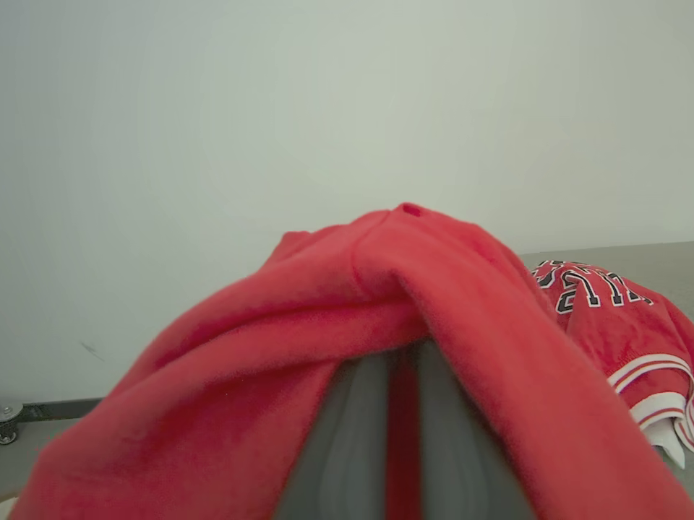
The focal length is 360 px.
Range to the point at x=570, y=247? Use mm. Just the number.
Answer: 673
Farther one, the point at x=632, y=323 or the point at x=125, y=79?
Answer: point at x=125, y=79
The point at x=147, y=263 is how far from the point at x=570, y=247? Use mm. Just the number.
Answer: 789
Compute the norm of the vector from the point at x=13, y=52 to the point at x=400, y=47. Use mm. Just the number.
Answer: 537
Could you estimate how far the point at x=400, y=47 is from the camera? Use mm. Just the number.
Answer: 522
Is the point at x=13, y=52 nearer than 900 millimetres to the camera or not?
Answer: yes
